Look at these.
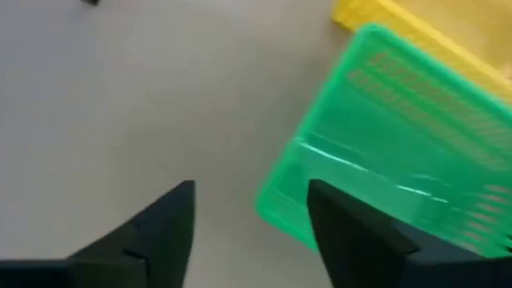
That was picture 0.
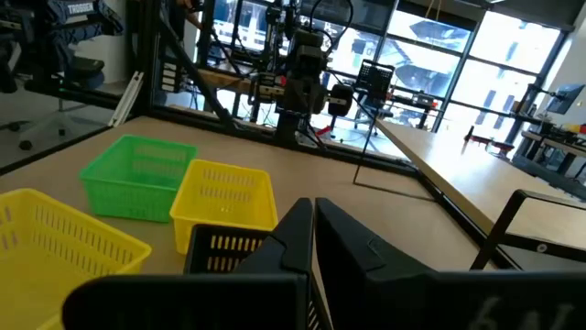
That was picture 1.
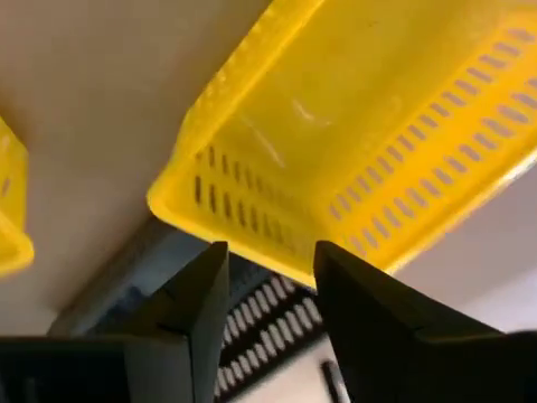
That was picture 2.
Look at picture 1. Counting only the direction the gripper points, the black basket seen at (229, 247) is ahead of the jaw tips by 17 cm.
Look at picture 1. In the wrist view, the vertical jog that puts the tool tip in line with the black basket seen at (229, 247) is 14 cm down.
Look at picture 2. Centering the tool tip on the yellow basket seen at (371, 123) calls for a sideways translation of 5 cm right.
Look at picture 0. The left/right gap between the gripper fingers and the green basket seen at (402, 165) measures 11 cm right.
